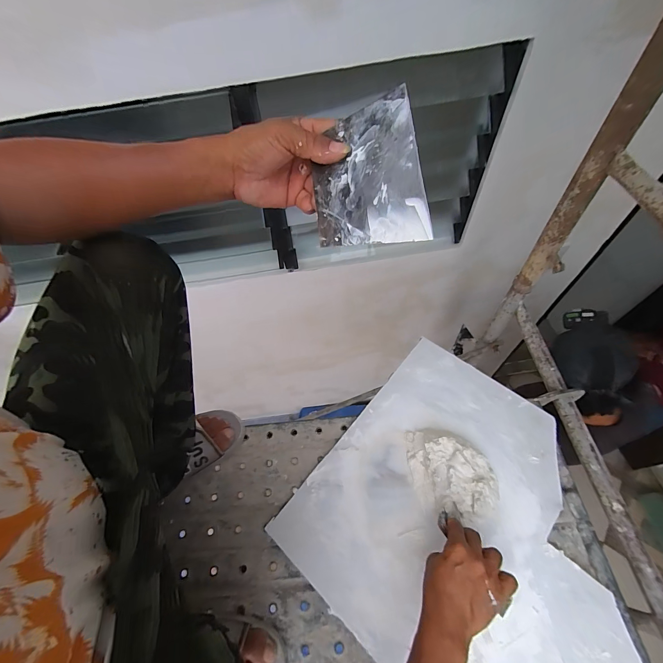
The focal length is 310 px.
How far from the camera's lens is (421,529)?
511mm

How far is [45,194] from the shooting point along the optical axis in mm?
287

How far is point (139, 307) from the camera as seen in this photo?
0.368 meters

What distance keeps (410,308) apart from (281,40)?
104.9cm

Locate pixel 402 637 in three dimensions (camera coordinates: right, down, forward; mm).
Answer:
(102, 441, 450)

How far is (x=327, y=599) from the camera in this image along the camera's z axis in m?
0.489

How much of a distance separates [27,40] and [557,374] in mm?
1155

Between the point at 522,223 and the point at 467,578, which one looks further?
the point at 522,223

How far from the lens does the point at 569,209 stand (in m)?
0.531

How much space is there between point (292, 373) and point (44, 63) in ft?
4.976

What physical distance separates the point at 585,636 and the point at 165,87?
1.135 metres

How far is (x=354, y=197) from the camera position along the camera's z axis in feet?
0.928

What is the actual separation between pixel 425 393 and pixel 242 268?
776mm

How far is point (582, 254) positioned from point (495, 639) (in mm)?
1419

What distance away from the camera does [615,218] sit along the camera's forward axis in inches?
45.44

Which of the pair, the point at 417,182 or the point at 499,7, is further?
the point at 499,7

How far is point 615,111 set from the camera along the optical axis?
0.413 metres

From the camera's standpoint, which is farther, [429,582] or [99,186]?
[429,582]

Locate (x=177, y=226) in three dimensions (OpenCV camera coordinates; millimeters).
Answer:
(-493, -338, 1001)

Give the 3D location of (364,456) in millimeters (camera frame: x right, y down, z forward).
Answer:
(63, 233, 585)

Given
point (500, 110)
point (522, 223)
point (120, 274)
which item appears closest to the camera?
point (120, 274)

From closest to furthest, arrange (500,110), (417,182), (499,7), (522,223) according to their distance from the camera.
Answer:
1. (417,182)
2. (499,7)
3. (500,110)
4. (522,223)

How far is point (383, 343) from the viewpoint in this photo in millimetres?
1764
